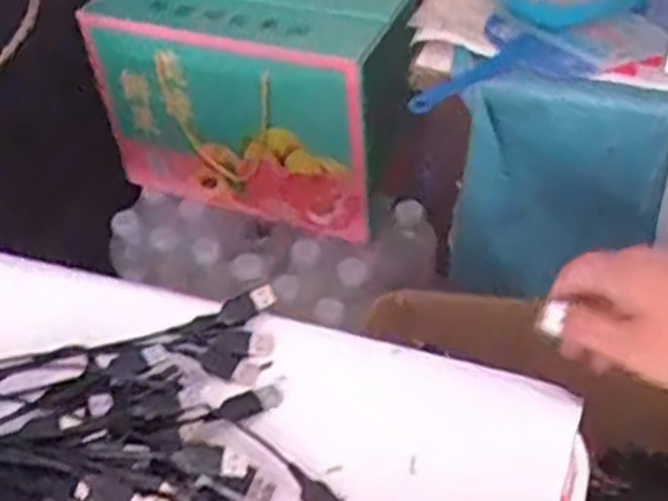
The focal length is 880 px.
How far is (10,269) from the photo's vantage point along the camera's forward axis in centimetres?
60.0

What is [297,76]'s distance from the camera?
824 millimetres

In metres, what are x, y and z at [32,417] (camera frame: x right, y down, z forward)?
(-0.162, 0.090, 0.474)

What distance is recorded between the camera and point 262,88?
33.84 inches

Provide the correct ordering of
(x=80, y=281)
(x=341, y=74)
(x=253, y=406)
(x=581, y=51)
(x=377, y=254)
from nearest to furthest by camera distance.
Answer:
1. (x=253, y=406)
2. (x=80, y=281)
3. (x=581, y=51)
4. (x=341, y=74)
5. (x=377, y=254)

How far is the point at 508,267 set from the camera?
798mm

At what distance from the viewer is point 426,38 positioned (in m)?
0.660

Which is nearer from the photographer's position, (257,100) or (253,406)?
(253,406)

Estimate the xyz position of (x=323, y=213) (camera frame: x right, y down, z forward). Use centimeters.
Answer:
(-1.1, -4.0, 94.2)

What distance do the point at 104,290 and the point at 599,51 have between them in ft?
1.268

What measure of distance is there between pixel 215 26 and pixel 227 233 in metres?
0.266

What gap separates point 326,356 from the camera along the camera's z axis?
1.685 ft

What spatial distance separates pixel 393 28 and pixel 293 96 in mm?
114

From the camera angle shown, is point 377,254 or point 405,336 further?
point 377,254

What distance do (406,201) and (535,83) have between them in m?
0.360

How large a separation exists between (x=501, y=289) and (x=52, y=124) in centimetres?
51.1

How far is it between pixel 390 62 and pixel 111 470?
0.530 metres

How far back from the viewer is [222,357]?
51.3cm

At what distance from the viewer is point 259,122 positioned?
35.21 inches

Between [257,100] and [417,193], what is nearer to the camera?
[257,100]

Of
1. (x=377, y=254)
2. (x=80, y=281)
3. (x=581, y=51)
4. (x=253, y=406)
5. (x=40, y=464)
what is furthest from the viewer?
(x=377, y=254)

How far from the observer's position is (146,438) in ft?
1.490

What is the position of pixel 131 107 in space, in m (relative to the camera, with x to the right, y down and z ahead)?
(-0.221, -0.156, 0.960)
